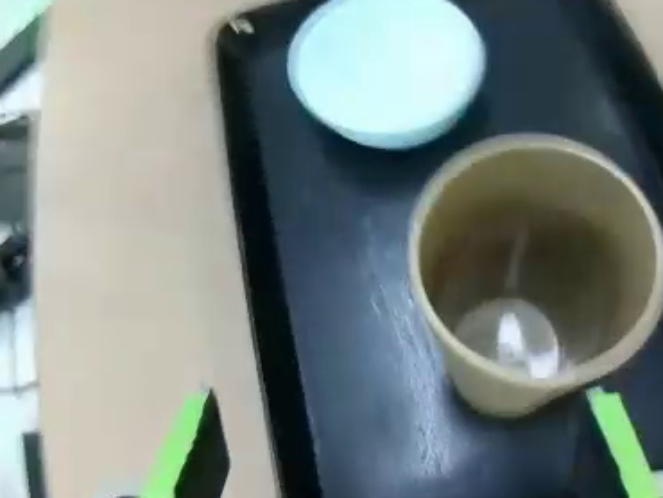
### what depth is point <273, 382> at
13.8 in

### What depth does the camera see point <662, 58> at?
16.2 in

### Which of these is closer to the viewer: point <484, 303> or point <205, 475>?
point <205, 475>

